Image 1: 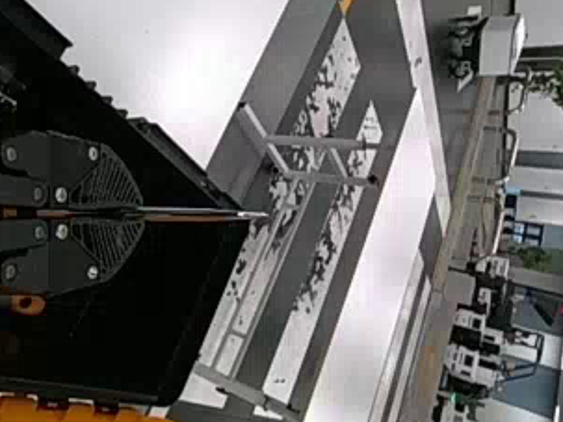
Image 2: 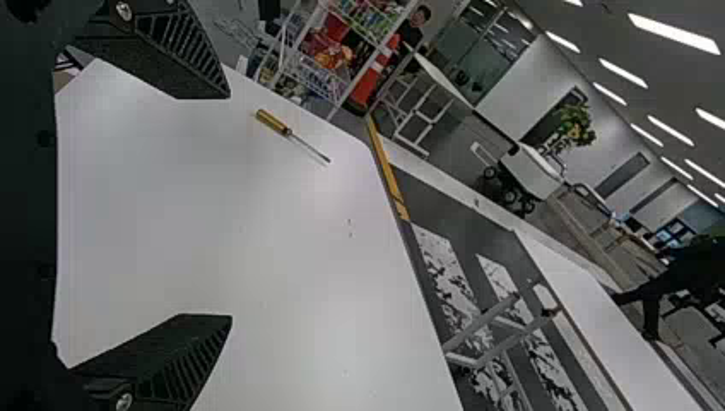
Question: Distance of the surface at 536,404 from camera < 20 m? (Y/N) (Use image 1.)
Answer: Y

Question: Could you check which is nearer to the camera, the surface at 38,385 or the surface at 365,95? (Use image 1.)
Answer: the surface at 38,385

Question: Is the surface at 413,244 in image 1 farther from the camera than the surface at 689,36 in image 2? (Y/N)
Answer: N

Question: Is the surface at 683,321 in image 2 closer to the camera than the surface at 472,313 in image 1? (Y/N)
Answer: Y

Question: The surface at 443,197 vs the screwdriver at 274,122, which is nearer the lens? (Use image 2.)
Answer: the screwdriver at 274,122

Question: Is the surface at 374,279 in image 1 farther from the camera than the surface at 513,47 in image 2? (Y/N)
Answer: N

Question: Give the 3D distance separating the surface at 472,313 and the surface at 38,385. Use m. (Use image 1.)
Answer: roughly 8.38 m

